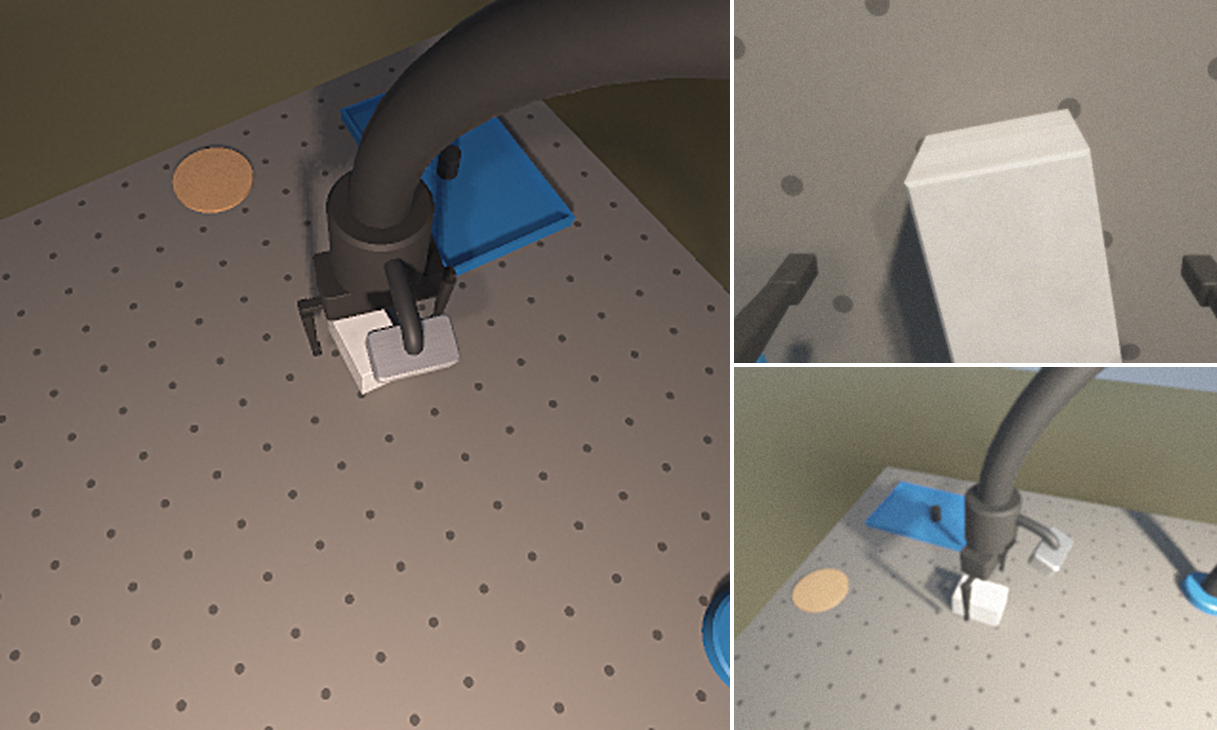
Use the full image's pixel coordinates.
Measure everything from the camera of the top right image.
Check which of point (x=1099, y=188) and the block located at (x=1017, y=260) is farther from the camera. point (x=1099, y=188)
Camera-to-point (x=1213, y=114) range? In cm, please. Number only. 18
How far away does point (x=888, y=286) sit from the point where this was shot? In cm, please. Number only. 21
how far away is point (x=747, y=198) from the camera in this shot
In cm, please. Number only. 20
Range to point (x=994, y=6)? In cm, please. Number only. 17
